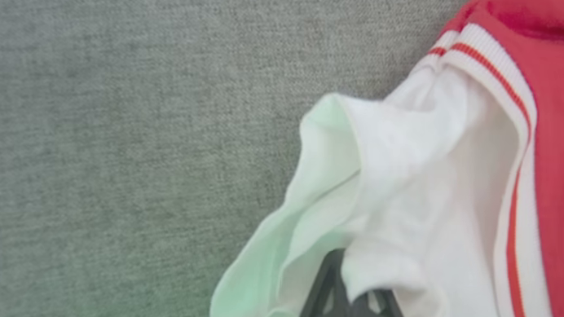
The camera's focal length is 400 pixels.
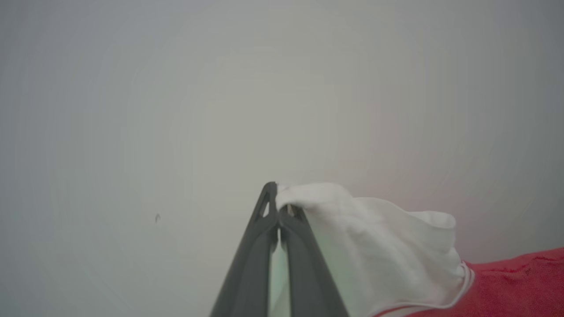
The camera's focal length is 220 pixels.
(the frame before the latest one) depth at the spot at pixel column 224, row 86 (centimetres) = 12
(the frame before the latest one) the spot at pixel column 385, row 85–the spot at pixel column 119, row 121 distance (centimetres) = 7
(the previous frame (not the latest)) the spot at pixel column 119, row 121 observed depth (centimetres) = 12
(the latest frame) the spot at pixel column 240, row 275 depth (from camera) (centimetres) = 6
